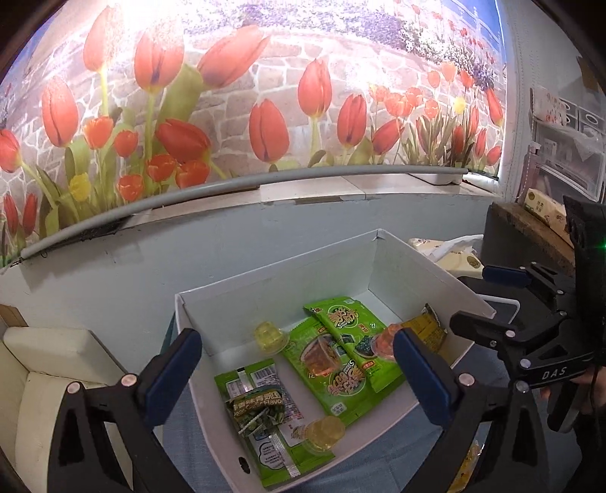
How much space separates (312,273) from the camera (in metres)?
0.297

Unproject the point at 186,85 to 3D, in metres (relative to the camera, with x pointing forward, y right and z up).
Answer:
(0.228, -0.159, 0.248)

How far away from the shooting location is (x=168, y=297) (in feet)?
1.480

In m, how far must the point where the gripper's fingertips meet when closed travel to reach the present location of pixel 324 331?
0.173

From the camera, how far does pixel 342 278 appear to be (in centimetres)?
33.4

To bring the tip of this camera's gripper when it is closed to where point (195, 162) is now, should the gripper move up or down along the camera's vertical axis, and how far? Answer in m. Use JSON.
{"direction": "up", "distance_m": 0.184}

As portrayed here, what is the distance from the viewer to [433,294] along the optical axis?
265mm

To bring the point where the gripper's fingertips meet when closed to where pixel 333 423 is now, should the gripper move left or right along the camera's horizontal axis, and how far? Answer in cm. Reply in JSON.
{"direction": "right", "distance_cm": 3.5}

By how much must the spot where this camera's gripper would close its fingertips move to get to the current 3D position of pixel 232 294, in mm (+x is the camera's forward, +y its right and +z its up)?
(123, -75, -1)

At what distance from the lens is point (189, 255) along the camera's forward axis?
41.2 centimetres

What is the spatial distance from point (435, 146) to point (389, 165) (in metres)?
0.151

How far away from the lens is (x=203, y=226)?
390mm

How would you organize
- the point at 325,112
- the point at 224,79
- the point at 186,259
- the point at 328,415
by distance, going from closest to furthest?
1. the point at 328,415
2. the point at 224,79
3. the point at 325,112
4. the point at 186,259

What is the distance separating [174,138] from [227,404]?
0.356m

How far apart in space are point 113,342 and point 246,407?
58.2 centimetres

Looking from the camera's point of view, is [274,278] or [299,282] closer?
[274,278]

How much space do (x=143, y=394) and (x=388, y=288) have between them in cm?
34.5

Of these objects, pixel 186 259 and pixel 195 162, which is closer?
pixel 195 162

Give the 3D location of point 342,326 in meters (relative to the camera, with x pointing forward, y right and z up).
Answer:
(0.280, 0.055, -0.080)

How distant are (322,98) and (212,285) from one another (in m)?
0.315

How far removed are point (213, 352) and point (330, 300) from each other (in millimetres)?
180

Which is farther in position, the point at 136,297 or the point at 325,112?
the point at 136,297

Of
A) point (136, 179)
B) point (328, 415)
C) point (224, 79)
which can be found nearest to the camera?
point (328, 415)

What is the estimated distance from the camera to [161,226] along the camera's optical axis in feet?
1.209

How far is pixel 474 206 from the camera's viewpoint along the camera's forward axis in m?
0.511

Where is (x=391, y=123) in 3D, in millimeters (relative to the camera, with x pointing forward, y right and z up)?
(355, 173, 260)

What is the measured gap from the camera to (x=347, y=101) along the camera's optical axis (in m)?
0.312
